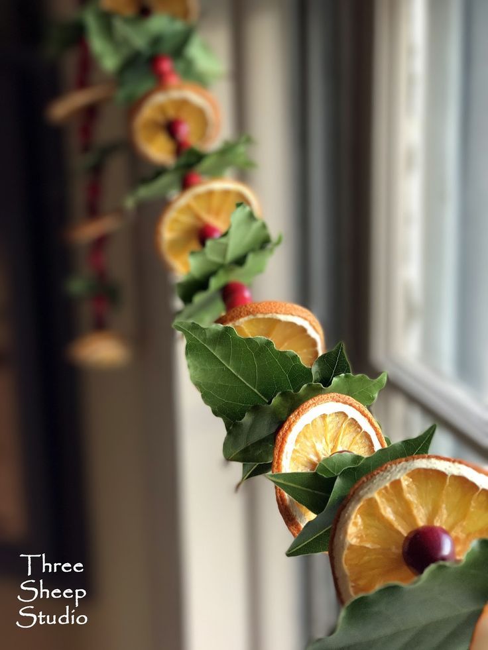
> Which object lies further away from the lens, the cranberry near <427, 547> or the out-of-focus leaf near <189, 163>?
The out-of-focus leaf.
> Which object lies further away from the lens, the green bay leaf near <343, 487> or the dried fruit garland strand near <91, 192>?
The dried fruit garland strand.
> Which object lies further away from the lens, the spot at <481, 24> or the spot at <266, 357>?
The spot at <481, 24>.
